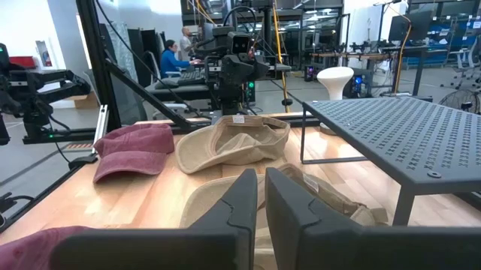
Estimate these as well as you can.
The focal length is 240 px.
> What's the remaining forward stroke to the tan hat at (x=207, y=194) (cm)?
22.2 cm
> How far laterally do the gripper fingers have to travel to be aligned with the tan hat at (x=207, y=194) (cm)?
5.9 cm to the left
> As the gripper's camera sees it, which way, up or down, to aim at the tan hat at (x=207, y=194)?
down
